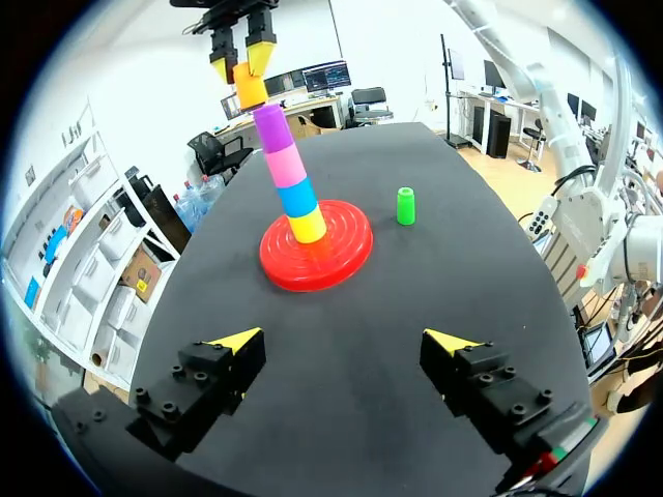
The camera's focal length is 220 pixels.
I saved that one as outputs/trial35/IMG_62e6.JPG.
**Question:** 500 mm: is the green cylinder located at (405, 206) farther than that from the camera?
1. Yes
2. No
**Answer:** 2

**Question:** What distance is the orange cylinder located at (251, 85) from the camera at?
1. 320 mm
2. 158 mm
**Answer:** 2

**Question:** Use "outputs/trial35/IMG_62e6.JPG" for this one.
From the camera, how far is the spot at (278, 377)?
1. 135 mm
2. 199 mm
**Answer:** 2

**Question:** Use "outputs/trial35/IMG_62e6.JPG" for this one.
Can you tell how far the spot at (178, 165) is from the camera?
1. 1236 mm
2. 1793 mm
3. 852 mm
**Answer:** 2

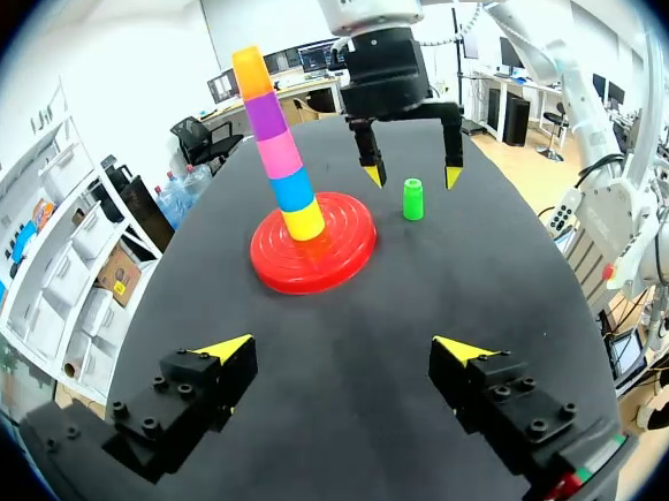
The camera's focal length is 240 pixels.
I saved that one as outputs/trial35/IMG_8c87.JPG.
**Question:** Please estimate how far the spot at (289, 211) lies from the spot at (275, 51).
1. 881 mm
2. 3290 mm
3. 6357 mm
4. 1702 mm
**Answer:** 2

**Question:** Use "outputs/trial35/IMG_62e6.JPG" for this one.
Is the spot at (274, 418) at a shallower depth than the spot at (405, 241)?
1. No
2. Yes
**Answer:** 2

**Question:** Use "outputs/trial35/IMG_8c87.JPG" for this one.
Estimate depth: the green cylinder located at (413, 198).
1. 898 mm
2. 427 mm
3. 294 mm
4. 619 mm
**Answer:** 3

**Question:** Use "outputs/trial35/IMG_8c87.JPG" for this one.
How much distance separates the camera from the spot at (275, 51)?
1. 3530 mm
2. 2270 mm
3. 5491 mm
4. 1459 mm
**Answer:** 2

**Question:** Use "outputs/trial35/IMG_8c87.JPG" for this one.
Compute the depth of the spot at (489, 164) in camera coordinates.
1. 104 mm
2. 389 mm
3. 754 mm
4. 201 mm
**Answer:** 2

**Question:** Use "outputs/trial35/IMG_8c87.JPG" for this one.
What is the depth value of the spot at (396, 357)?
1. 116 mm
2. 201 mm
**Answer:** 2

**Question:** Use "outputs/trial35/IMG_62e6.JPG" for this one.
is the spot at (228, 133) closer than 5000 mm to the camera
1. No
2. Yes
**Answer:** 2

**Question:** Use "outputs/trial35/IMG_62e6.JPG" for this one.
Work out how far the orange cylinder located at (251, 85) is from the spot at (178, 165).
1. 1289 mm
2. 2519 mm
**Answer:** 2

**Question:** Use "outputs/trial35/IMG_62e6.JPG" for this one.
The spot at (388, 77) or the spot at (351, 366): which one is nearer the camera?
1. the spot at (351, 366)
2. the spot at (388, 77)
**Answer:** 1

